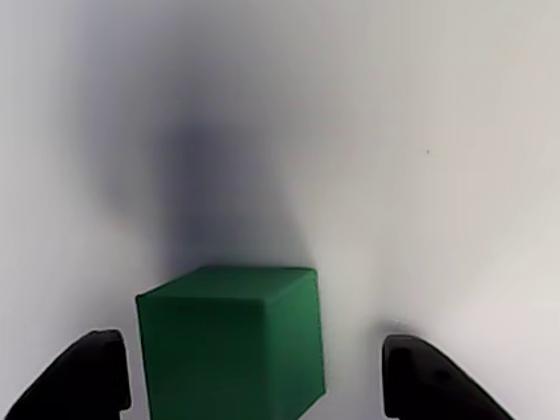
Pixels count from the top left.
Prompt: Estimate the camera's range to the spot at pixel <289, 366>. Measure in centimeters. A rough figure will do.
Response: 10 cm

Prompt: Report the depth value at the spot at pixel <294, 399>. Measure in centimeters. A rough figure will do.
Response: 10 cm

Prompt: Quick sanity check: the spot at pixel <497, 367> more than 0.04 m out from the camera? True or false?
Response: True

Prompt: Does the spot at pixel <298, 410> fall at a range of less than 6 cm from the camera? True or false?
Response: False

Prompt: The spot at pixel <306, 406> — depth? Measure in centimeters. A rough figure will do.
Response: 11 cm

